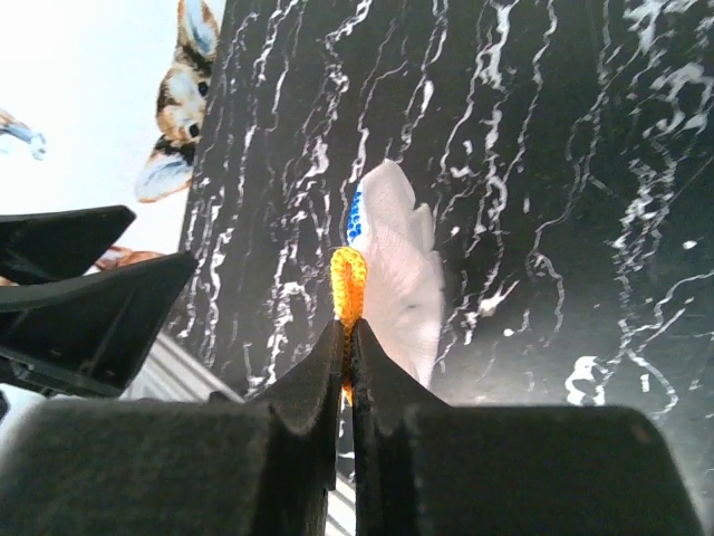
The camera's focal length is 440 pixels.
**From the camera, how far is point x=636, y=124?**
280mm.

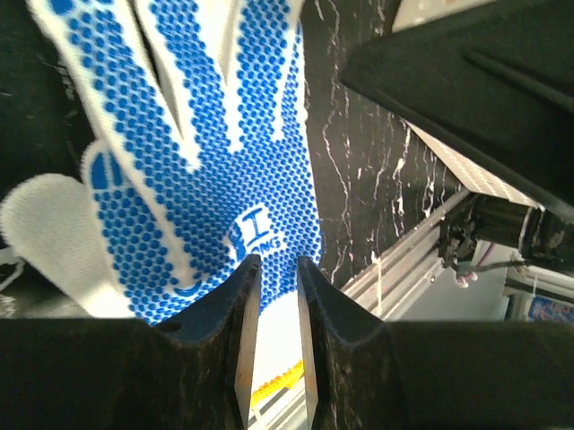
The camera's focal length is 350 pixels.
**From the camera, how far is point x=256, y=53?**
151mm.

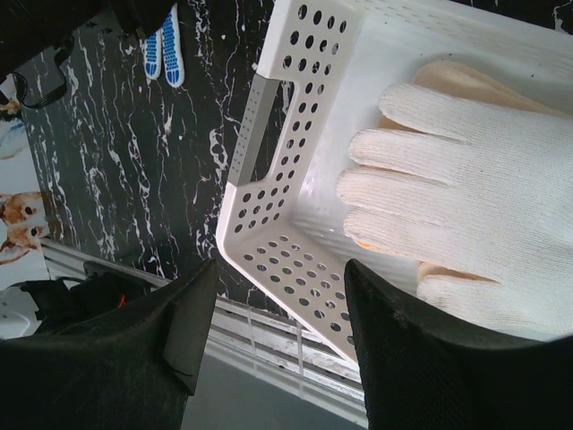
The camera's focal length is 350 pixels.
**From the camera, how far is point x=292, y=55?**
223mm.

